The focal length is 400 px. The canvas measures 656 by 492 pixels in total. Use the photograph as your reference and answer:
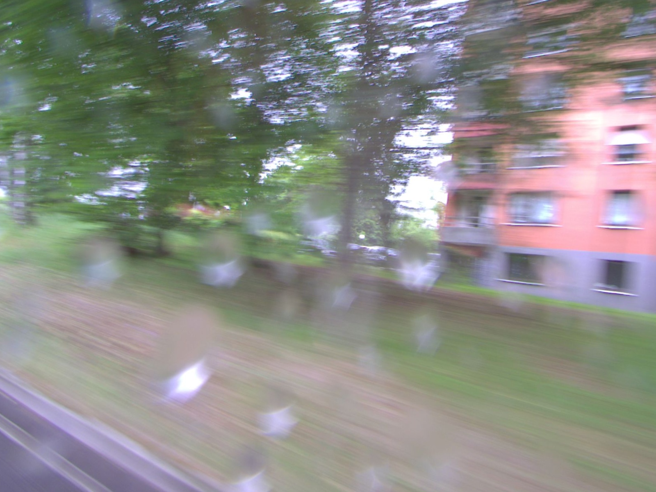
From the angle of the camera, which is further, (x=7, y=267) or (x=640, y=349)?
(x=7, y=267)

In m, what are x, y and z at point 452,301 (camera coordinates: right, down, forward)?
(2.33, 1.01, 7.45)

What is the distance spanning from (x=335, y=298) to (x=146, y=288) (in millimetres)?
3163

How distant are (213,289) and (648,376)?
19.4ft

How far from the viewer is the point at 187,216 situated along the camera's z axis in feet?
74.6

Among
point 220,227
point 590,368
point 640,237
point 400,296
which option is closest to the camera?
point 590,368

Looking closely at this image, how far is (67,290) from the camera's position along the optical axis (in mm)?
6552

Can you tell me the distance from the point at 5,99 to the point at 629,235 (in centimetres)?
2034

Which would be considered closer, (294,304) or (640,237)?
(294,304)

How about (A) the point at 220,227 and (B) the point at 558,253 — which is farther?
(A) the point at 220,227

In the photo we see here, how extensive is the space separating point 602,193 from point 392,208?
16.6 meters

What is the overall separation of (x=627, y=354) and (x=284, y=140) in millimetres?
4544

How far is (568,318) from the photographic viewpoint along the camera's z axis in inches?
248

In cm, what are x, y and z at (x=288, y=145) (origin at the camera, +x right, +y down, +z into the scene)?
(-42, -105, 448)

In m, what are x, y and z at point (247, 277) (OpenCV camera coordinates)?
(-1.67, 0.63, 8.50)

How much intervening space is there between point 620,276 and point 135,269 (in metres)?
18.2

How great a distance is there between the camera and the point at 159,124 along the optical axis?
18.7 feet

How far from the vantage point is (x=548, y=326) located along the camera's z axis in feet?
19.0

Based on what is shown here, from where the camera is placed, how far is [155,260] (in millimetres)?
9701

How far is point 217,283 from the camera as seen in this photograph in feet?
25.5

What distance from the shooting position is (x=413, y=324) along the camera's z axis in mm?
5360

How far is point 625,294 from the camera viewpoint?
16094 mm

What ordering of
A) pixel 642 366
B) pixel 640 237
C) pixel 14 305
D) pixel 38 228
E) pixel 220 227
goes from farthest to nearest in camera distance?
pixel 220 227 > pixel 640 237 > pixel 38 228 > pixel 14 305 > pixel 642 366
